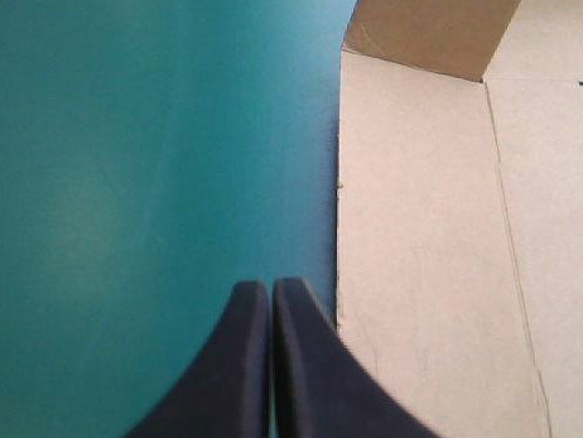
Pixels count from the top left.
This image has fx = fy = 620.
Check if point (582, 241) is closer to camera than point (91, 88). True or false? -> true
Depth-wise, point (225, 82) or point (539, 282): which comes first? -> point (539, 282)
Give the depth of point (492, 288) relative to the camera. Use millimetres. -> approximately 335 millimeters
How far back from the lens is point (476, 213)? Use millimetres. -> approximately 359 millimeters
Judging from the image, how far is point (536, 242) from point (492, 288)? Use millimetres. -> approximately 39 millimeters
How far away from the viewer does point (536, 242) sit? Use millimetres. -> approximately 348 millimeters
